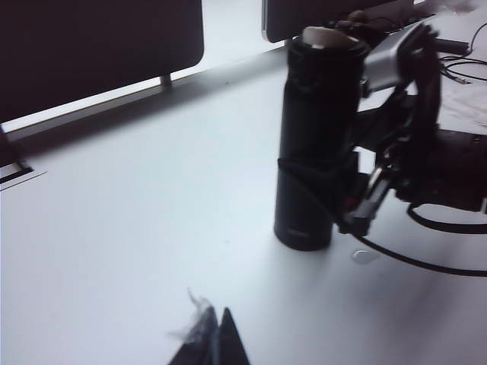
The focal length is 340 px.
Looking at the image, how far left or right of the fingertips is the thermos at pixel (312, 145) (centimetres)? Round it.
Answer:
Right by 6 cm.
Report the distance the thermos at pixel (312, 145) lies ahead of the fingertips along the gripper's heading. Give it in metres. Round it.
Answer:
Approx. 0.21 m.
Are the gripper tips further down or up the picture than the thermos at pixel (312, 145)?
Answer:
Down.
